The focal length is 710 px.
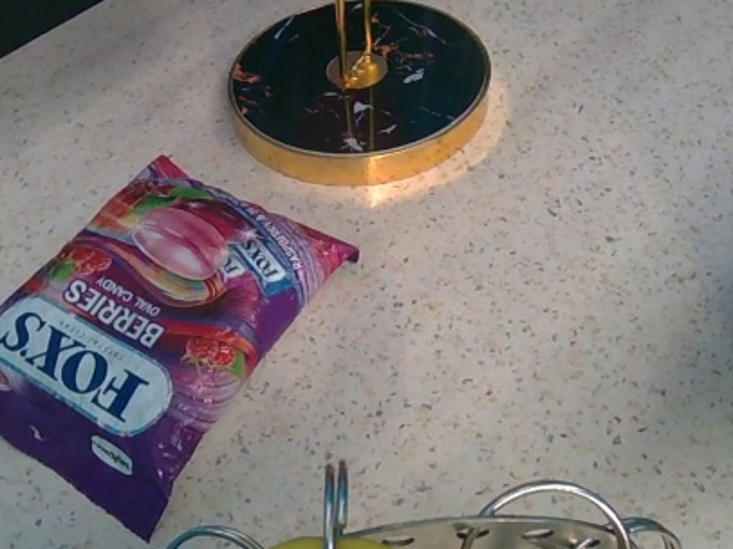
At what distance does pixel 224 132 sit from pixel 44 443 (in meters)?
0.215

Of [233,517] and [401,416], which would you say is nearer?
[233,517]

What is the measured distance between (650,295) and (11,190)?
1.165ft

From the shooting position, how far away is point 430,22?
450mm

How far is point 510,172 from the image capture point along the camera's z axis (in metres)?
0.392

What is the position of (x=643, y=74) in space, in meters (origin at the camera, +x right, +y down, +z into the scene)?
(0.165, -0.119, 0.438)

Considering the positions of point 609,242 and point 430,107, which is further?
point 430,107

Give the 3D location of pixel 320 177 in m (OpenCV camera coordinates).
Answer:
(-0.026, -0.052, 0.389)

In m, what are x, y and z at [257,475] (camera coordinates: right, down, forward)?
(-0.046, 0.084, 0.287)

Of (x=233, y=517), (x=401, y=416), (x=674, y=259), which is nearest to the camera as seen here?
(x=233, y=517)

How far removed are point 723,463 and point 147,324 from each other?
24.5 cm

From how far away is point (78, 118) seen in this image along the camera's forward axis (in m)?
0.446

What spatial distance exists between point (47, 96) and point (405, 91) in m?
0.240

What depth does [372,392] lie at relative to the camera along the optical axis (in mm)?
309

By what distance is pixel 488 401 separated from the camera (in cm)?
30.4

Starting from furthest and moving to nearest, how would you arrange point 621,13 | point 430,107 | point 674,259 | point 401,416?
point 621,13, point 430,107, point 674,259, point 401,416

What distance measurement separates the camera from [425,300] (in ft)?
1.116

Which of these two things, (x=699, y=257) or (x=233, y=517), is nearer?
(x=233, y=517)

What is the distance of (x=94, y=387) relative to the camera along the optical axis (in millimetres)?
288

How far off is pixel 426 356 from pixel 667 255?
13.0cm

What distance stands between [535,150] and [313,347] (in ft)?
0.570

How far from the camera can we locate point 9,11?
0.487 meters

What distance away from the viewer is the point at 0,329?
0.306 meters
